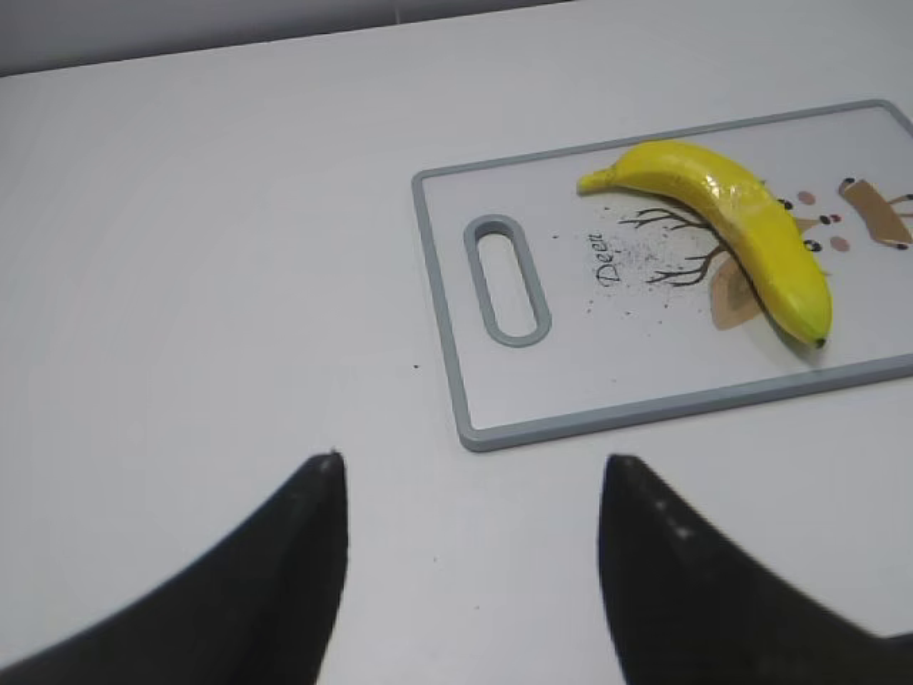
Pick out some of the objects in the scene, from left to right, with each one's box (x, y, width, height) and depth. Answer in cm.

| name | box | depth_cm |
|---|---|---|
| white cutting board | [414, 101, 499, 350] | 40.2 |
| yellow banana | [578, 140, 254, 207] | 40.9 |

